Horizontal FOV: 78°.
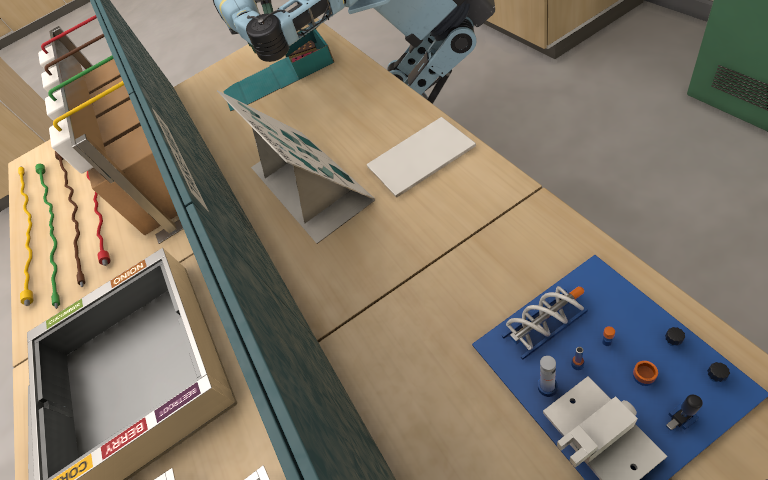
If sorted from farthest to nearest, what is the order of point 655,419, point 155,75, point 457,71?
point 457,71
point 155,75
point 655,419

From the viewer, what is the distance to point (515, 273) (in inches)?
39.67

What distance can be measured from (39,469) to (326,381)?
56.2 cm

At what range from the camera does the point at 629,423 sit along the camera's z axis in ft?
2.349

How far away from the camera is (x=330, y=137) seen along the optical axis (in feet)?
4.742

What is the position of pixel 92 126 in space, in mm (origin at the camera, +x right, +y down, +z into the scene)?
(-765, -298, 1239)

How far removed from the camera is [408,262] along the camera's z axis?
1.097 meters

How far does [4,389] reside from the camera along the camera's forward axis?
2188 millimetres

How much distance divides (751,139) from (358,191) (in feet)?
5.704

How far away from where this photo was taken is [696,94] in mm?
2087

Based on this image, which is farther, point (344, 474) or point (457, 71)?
point (457, 71)

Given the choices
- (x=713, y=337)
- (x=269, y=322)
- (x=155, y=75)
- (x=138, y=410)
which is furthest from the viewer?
(x=155, y=75)

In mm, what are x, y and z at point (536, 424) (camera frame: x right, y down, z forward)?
(267, 322, 825)

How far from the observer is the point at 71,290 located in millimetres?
1259

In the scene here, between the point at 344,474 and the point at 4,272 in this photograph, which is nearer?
the point at 344,474

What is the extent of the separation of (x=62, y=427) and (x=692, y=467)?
1.153 meters

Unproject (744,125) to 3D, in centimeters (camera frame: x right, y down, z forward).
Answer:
(149.8, -47.6, 196.1)

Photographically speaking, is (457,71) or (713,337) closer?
(713,337)

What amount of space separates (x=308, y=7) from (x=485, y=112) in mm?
1342

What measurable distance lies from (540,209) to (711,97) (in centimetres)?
151.5

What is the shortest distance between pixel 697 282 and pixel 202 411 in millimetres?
1621

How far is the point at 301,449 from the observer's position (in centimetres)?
42.1

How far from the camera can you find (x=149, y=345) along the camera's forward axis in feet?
3.498
